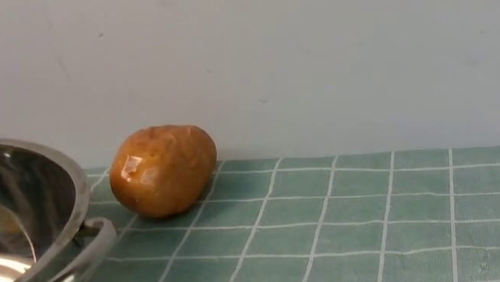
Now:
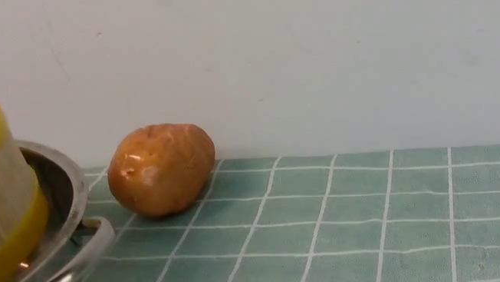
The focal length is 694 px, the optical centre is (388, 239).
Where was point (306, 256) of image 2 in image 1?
[307, 257]
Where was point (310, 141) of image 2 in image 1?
[312, 143]
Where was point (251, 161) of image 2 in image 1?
[252, 162]
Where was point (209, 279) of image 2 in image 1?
[211, 280]
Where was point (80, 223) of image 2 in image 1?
[83, 224]
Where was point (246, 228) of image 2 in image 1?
[248, 229]
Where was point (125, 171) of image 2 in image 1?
[126, 172]
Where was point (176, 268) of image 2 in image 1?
[178, 269]
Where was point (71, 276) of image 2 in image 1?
[73, 276]
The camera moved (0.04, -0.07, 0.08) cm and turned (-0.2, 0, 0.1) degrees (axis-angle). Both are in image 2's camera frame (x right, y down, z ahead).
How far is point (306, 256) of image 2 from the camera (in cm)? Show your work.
In image 1: (307, 257)
Lens distortion: small
With the camera's turn undone = (307, 257) rotated by (0.2, 0, -0.1) degrees = (307, 255)
Parallax in x = 307 - 306 = 1 px, too small to triangulate
Depth by eye: about 46.1 cm
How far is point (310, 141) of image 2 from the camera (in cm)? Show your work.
In image 1: (312, 143)
Lens distortion: small
With the camera's turn undone = (312, 143) rotated by (0.2, 0, -0.1) degrees = (312, 141)
Parallax in x = 312 - 310 = 2 px, too small to triangulate
Depth by eye: about 58.5 cm
